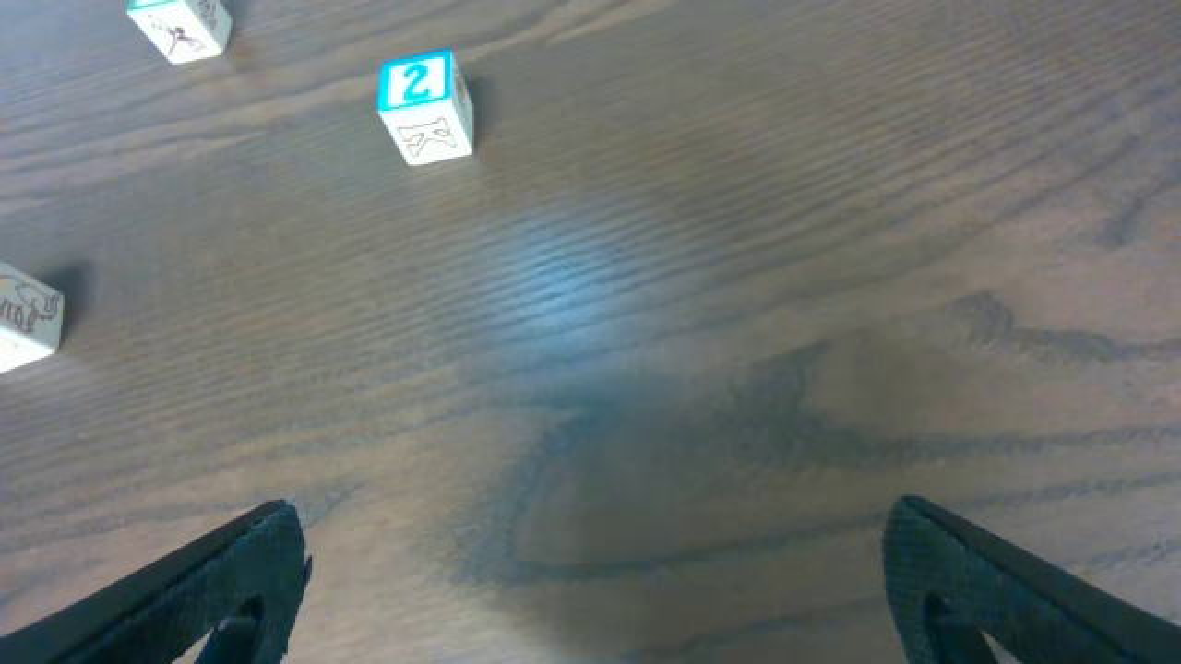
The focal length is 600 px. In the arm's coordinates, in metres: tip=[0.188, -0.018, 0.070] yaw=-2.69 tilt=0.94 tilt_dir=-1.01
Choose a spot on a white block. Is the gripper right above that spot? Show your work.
White block: at (30, 301)
Where the gripper would land: (631, 596)
Error right in the image ≈ -0.228 m
Error up in the image ≈ 0.104 m
Image right, in the arm's axes = (cos(yaw), sin(yaw)) = (cos(-2.69), sin(-2.69)) = (-0.900, -0.436)
Image up, in the arm's axes = (-sin(yaw), cos(yaw)) = (0.436, -0.900)
Move = error right * image right + error up * image up = -0.228 * (-0.900, -0.436) + 0.104 * (0.436, -0.900) = (0.251, 0.006) m
New position = tip + move = (0.188, -0.018) + (0.251, 0.006) = (0.439, -0.012) m
Distance to move = sqrt(0.251^2 + 0.006^2) = 0.251 m
Lined up (within 0.02 m)? 0.251 >= 0.02, so no
